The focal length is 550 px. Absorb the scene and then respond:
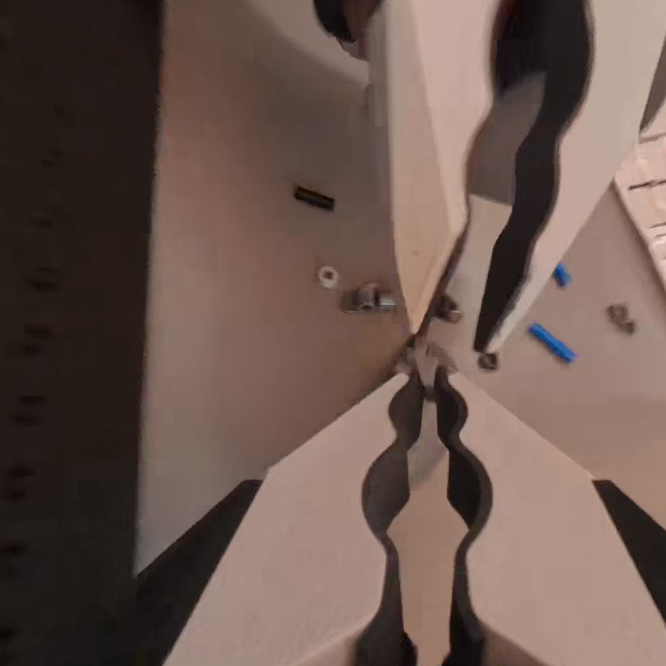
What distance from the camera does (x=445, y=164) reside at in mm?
121

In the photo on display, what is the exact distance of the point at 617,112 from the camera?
5.23 inches

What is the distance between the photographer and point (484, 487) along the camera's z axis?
0.286 ft

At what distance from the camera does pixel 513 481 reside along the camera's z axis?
8.7 centimetres

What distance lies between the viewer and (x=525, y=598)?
0.065 metres

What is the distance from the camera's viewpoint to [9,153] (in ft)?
0.704

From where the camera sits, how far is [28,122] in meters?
0.220

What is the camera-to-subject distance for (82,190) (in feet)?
0.702
